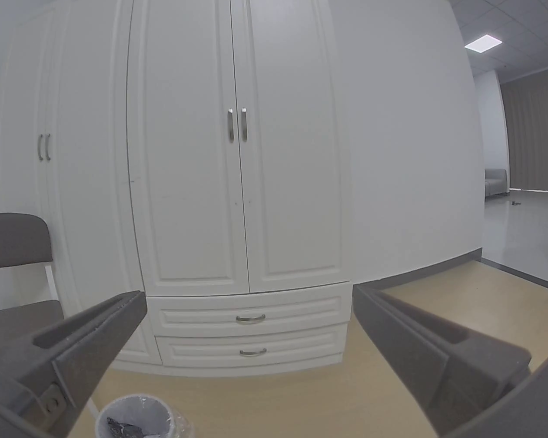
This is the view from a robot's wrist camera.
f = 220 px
Is the surface at x=210, y=166 out past 36 inches from the camera? (Y/N) Answer: N
What's the distance to the surface at x=327, y=313 from the camera position? I need it in inches. Answer: 34.7 inches
Length of the straight line joining the surface at x=210, y=166 and the surface at x=327, y=313? I need it in inches. Answer: 28.2 inches
depth from camera for the surface at x=107, y=110
I need it in inches. Answer: 24.1 inches
